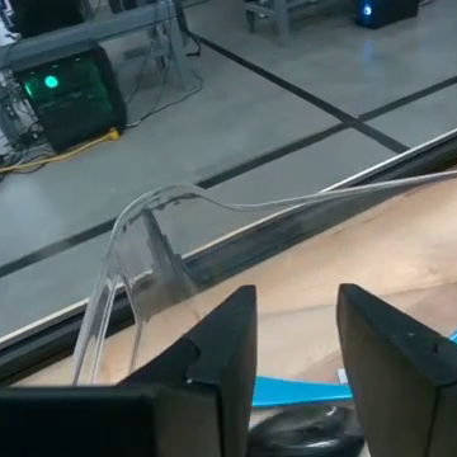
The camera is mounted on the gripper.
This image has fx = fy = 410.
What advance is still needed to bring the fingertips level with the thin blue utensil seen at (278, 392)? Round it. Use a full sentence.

Only counting the approach direction, the thin blue utensil seen at (278, 392) is forward of the fingertip plane by 9cm.

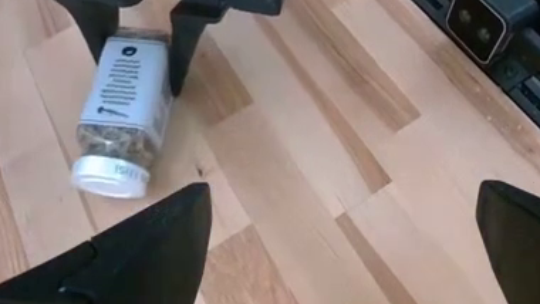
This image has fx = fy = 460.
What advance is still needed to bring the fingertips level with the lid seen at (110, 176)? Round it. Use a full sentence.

Only counting the approach direction, the lid seen at (110, 176) is forward of the fingertip plane by 15cm.

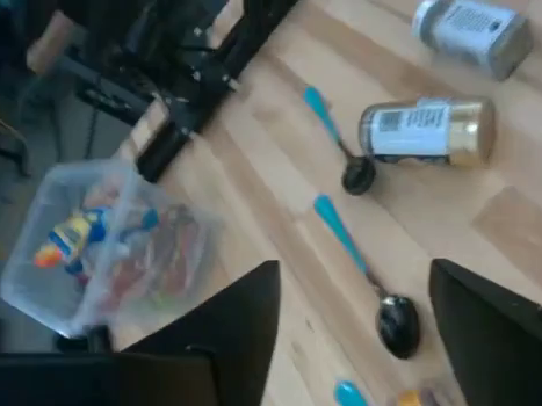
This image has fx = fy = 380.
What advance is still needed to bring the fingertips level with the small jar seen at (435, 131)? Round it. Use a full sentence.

Only counting the approach direction, the small jar seen at (435, 131) is forward of the fingertip plane by 22cm.

